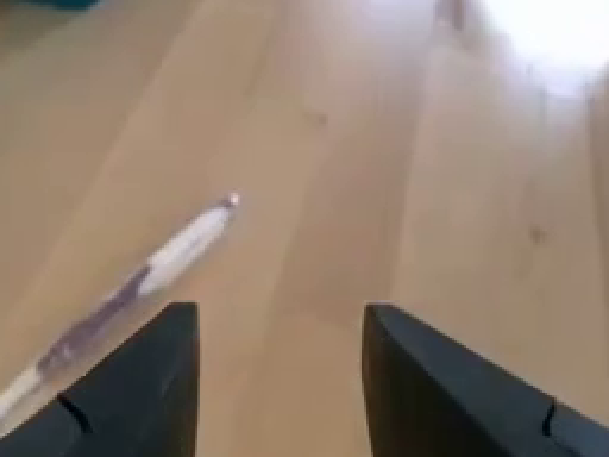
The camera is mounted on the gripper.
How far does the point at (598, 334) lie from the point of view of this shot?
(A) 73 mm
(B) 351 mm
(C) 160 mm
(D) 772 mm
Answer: B
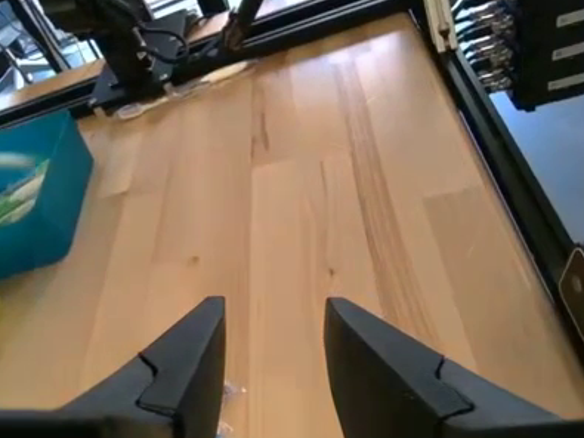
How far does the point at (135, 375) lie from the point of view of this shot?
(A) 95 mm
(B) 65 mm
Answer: B
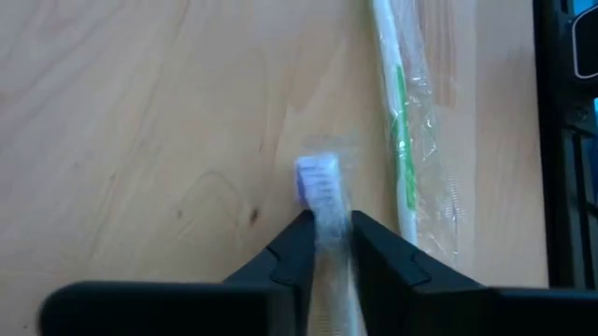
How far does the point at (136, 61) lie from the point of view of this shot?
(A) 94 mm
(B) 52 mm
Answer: A
